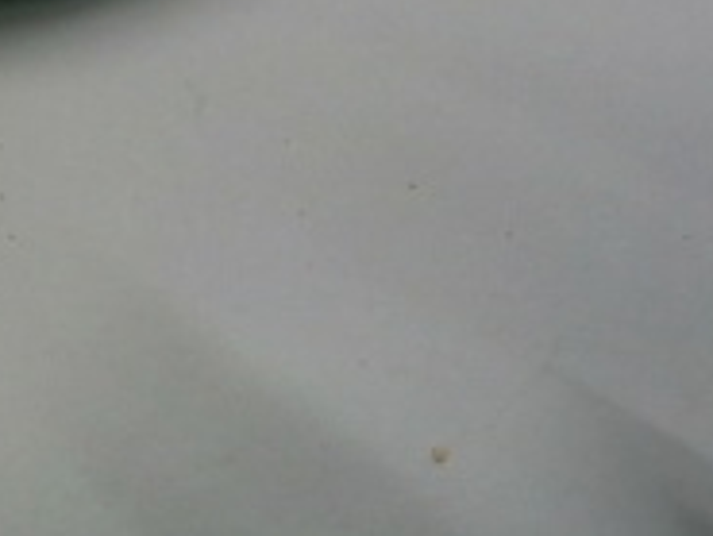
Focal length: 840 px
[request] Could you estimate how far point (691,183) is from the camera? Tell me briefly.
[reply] Measured from the camera, point (691,183) is 14 centimeters away.
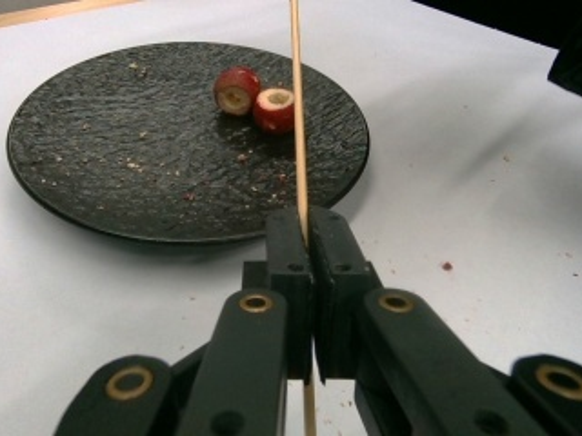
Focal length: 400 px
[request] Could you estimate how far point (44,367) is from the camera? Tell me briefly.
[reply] Measured from the camera, point (44,367) is 14 centimeters away.
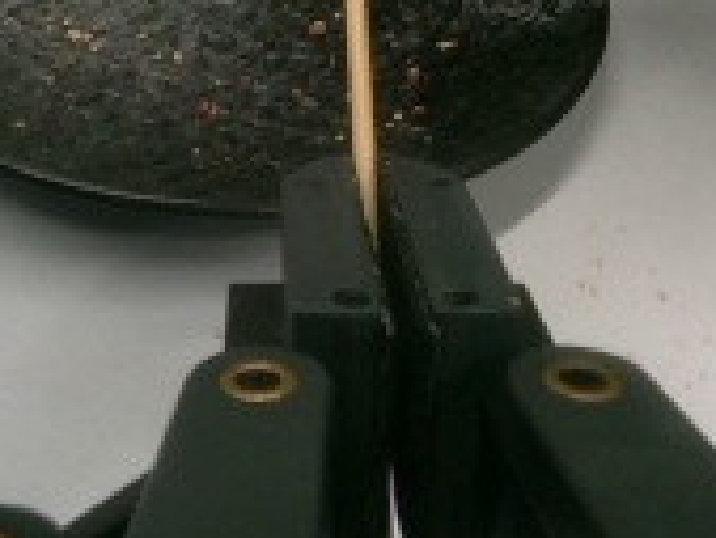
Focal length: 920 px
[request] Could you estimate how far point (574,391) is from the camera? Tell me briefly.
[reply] Measured from the camera, point (574,391) is 7 centimeters away.
